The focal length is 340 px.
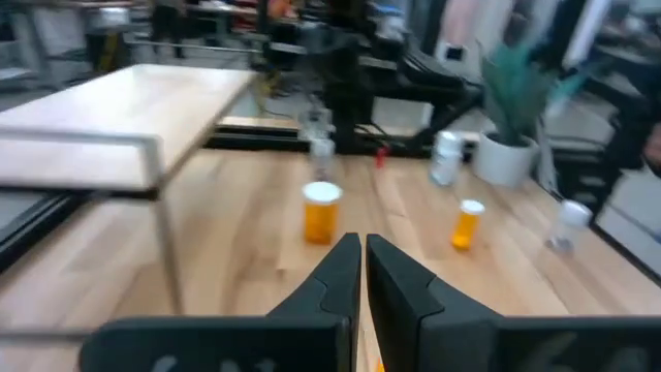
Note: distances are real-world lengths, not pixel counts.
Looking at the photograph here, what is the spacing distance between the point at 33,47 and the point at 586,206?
4206 millimetres

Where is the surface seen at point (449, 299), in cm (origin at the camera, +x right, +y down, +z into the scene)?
(2.2, 2.1, 6.3)

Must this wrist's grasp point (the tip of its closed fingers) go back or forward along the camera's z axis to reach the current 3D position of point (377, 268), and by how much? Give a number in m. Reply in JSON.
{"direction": "back", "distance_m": 0.025}

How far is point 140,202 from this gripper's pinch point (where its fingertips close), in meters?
0.180

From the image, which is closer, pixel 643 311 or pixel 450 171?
pixel 643 311

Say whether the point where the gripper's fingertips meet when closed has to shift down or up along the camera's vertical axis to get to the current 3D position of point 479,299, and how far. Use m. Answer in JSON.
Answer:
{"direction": "down", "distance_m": 0.099}

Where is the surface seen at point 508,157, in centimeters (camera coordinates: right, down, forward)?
(29.9, -5.4, 56.8)

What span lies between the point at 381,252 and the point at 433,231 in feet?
1.280

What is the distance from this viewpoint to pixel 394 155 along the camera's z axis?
660 mm

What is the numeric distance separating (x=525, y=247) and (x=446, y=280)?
5.73 inches

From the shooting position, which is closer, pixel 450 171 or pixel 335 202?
pixel 335 202

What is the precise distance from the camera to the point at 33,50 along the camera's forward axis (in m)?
3.010

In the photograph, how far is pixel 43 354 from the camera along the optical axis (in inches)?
10.52

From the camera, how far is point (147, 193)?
0.724 feet

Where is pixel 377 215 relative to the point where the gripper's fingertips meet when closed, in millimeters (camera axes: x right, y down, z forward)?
(53, 19, 370)

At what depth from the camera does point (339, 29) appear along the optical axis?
432 mm

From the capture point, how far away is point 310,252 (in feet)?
1.314

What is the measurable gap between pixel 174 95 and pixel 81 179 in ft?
0.715

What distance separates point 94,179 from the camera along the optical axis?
0.226 metres

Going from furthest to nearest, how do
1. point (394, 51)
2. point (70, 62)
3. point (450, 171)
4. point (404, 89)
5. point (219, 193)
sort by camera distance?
point (70, 62)
point (404, 89)
point (450, 171)
point (219, 193)
point (394, 51)

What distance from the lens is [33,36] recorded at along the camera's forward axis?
2993 mm

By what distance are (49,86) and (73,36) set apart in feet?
2.383

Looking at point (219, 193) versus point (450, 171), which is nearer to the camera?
point (219, 193)

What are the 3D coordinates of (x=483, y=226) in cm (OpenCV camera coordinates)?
(21.5, 5.4, 47.6)

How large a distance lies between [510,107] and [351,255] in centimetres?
55.7

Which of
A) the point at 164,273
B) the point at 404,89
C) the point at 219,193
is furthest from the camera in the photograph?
the point at 404,89

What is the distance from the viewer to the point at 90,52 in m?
3.061
